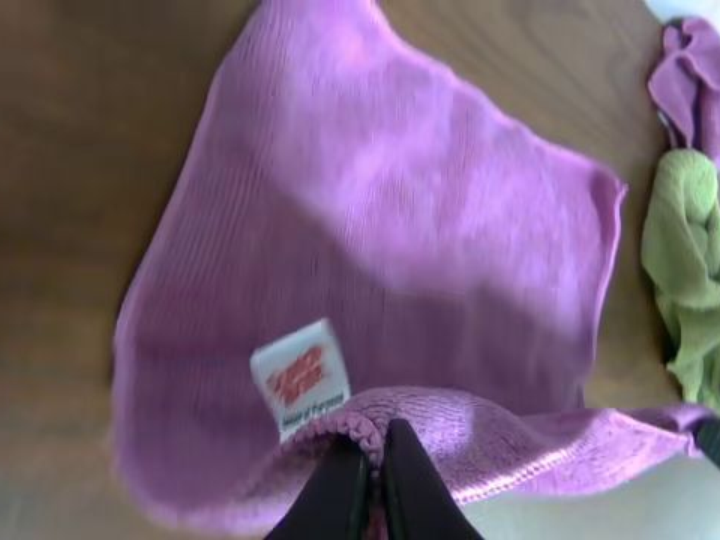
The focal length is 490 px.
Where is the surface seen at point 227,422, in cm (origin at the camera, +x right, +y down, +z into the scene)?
(-4.4, 5.1, 16.4)

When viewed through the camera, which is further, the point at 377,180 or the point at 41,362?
the point at 377,180

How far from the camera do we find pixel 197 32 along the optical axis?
0.16m

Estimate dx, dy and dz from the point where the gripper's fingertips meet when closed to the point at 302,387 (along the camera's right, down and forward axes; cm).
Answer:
(-2.2, 0.9, 8.1)

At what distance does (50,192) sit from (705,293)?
0.46m

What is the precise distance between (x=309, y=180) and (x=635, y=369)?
355 millimetres

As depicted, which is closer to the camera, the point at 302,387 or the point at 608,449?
the point at 302,387

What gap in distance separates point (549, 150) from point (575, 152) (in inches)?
2.13

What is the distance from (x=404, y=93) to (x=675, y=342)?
1.253 feet

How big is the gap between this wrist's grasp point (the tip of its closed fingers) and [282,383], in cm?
8.4

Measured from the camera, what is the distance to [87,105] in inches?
5.49

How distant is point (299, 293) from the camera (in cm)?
18.3

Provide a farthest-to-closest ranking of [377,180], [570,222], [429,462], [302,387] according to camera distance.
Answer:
[570,222] → [377,180] → [302,387] → [429,462]

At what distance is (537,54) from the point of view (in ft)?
1.00

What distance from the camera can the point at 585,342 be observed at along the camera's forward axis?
327 mm

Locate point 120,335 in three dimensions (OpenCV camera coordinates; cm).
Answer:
(-7.0, 1.9, 14.4)

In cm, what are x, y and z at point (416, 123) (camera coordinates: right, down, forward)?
(2.6, -6.7, 22.2)

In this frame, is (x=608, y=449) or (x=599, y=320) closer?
(x=608, y=449)

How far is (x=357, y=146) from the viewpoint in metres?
0.20

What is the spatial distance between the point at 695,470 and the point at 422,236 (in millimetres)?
510

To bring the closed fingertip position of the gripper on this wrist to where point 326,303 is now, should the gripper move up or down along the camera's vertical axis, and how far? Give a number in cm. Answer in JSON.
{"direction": "up", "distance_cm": 2.1}

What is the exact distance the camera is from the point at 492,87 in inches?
10.71

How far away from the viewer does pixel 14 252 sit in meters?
0.13

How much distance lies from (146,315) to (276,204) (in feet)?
0.19

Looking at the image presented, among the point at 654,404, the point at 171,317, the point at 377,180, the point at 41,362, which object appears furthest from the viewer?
the point at 654,404

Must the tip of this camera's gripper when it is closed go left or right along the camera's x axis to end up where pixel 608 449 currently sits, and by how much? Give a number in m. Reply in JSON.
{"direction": "right", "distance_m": 0.114}

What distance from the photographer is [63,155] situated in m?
0.14
